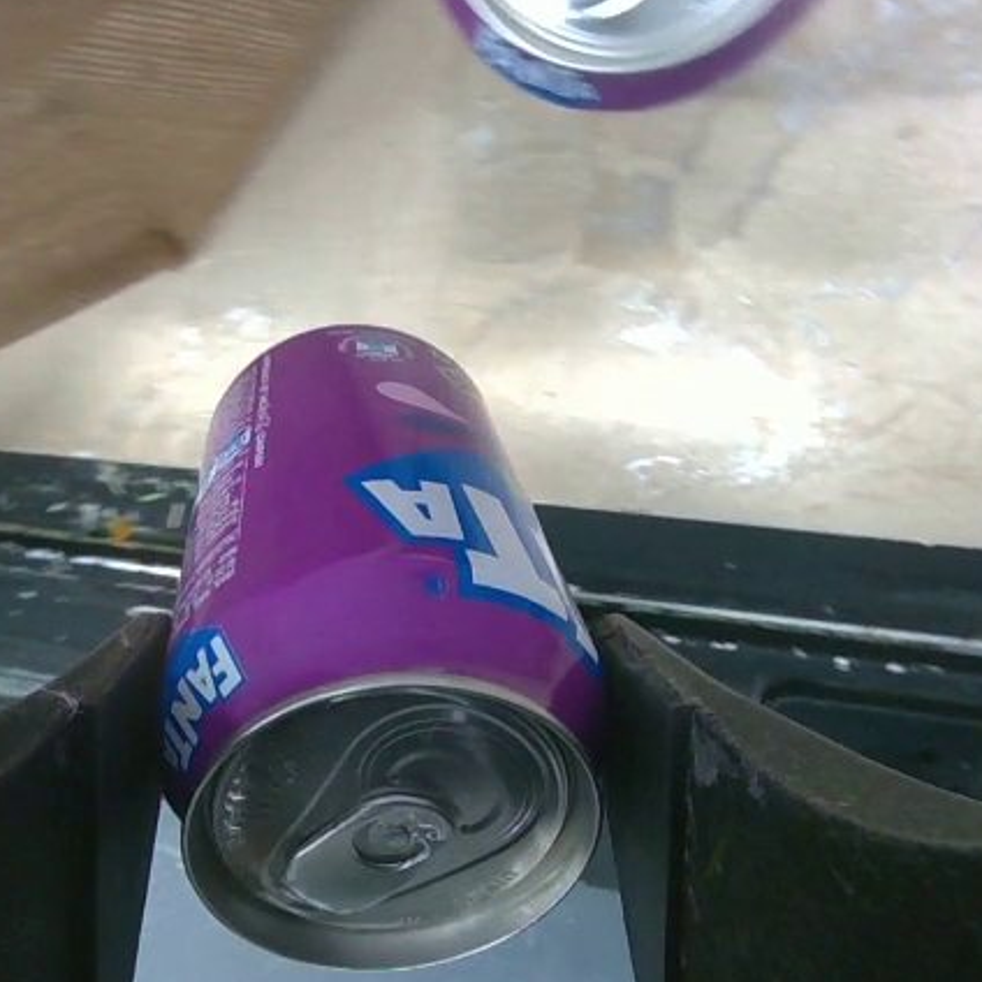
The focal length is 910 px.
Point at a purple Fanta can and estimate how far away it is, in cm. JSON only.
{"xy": [380, 668], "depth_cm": 10.6}
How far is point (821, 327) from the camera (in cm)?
23.9
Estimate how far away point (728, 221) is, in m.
0.234
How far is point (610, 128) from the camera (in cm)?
23.1
